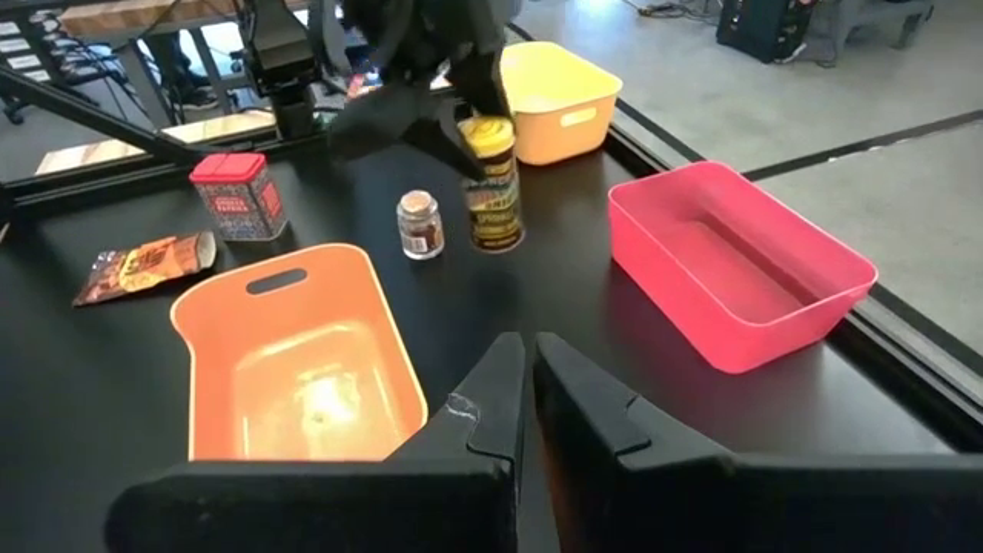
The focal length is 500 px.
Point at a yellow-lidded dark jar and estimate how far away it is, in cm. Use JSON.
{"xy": [492, 194], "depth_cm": 39.8}
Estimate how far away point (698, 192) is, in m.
0.484
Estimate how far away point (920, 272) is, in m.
1.618
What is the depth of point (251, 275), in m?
0.378
